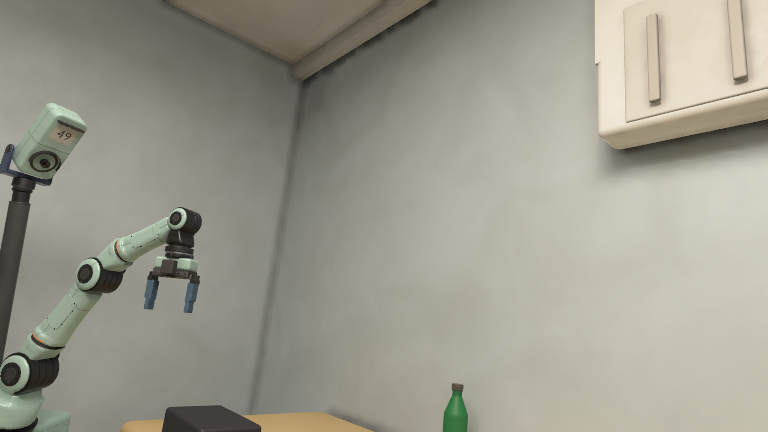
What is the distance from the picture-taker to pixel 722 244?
1014 mm

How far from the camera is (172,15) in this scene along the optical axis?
91.29 inches

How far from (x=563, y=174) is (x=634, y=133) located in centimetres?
25.3

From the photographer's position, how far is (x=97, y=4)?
2.099 meters

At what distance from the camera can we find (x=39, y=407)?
1279mm

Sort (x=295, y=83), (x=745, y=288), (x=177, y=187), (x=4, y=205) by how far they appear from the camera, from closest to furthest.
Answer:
(x=745, y=288), (x=4, y=205), (x=177, y=187), (x=295, y=83)

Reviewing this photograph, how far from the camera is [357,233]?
2037 millimetres

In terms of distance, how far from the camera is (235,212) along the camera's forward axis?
2.427 metres

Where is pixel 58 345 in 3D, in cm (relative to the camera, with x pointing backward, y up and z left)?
(-125.4, -35.3, 88.7)

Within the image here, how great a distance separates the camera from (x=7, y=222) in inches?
53.56

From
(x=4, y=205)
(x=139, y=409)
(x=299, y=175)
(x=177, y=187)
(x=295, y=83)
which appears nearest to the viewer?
(x=4, y=205)

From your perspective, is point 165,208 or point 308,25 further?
point 308,25

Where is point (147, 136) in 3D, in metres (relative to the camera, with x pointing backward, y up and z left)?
(-2.180, 0.377, 1.120)

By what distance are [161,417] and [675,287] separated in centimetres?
211.2

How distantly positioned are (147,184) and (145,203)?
91mm

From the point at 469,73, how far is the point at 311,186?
1.068 metres

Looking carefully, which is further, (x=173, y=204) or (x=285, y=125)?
(x=285, y=125)

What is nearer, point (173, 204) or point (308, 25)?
point (173, 204)

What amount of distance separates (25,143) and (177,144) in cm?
91.9

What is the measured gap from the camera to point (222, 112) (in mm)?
2438

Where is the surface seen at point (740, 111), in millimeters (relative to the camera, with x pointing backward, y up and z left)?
(-971, 221, -752)

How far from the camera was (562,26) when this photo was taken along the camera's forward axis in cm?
146.5

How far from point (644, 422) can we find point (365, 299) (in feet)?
3.558
